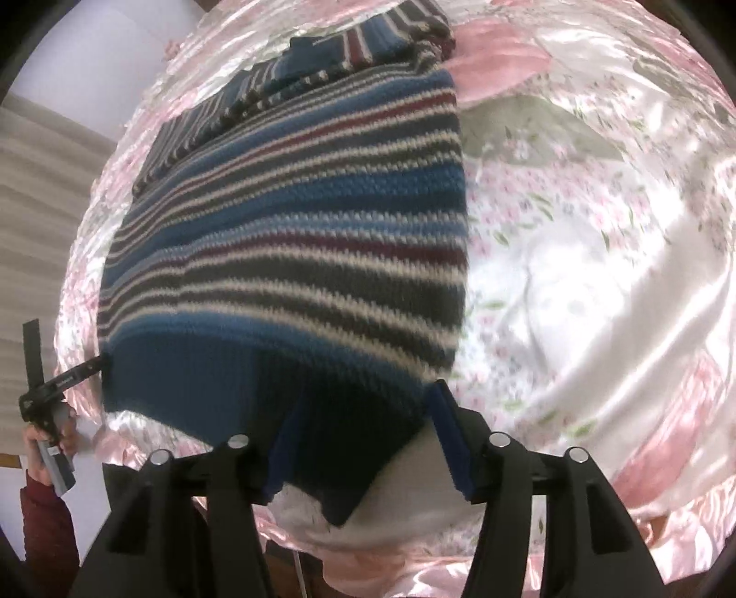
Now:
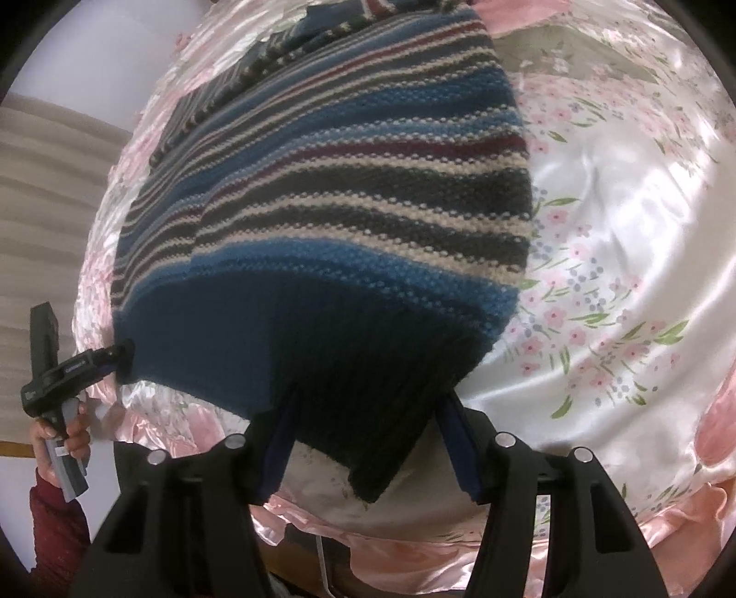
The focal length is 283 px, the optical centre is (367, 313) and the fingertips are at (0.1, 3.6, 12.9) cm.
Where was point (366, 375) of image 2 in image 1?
[328, 436]
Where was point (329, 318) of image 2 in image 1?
[298, 391]
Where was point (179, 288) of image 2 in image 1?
[167, 339]
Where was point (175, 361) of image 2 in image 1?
[166, 402]
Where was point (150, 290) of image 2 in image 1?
[138, 333]
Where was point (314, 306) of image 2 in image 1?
[287, 380]
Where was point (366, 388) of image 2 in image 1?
[328, 445]
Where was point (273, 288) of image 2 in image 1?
[252, 359]
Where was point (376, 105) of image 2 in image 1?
[340, 193]
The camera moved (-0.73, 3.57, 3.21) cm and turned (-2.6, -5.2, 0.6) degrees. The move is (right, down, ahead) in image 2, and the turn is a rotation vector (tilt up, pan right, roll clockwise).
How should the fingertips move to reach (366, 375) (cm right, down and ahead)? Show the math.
Same point in image 1: (328, 436)
Lens distortion: too large to triangulate
Depth ≈ 12.0 cm
Right of the camera = (x - centre x) · depth / focal length = (366 - 367) · 12.0 / 283 = 0.0 cm
Down from the camera = (y - centre y) · depth / focal length = (375 - 313) · 12.0 / 283 = 2.6 cm
From the fingertips = (right, down, depth) - fingertips = (0.0, 2.6, 12.0) - (0.1, 3.6, 12.9) = (-0.1, -1.0, -0.9) cm
Between the fingers? maybe
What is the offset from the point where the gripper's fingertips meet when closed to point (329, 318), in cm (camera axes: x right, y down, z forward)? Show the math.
Same point in image 1: (298, 391)
Lens distortion: small
Without the rotation = (298, 391) rotated by (2.6, 5.2, -0.6) degrees = (326, 377)
Disparity in y = 377 - 318 = 59 px
Pixels from centre = 377 - 313 = 64 px
Depth = (focal length · move down - pixels from centre · move ahead) / disparity = (283 · 3.57 - 64 · 3.21) / 59 = (1010.31 - 205.44) / 59 = 804.87 / 59 = 13.6 cm
Right of the camera = (x - centre x) · depth / focal length = (329 - 367) · 13.6 / 283 = -1.8 cm
Down from the camera = (y - centre y) · depth / focal length = (318 - 313) · 13.6 / 283 = 0.2 cm
From the fingertips = (right, down, depth) - fingertips = (-1.8, 0.2, 13.6) - (0.1, 3.6, 12.9) = (-1.9, -3.4, 0.7) cm
Between the fingers? no
